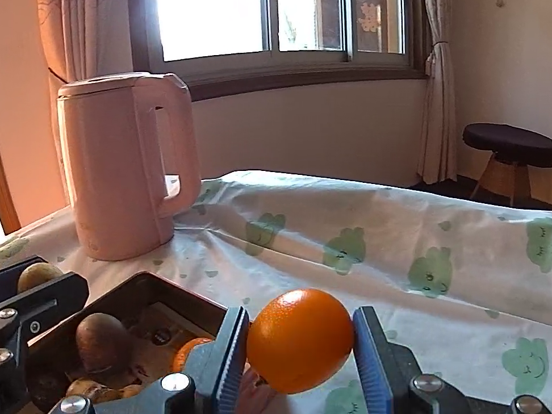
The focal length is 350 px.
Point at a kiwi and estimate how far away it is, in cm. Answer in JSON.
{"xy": [102, 338], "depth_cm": 21.6}
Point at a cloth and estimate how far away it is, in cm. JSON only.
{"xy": [506, 302], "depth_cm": 27.9}
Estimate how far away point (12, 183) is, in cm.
79.5
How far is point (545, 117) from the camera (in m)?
1.782
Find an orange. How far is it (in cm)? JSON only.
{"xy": [301, 338], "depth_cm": 10.4}
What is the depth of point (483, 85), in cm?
201.6
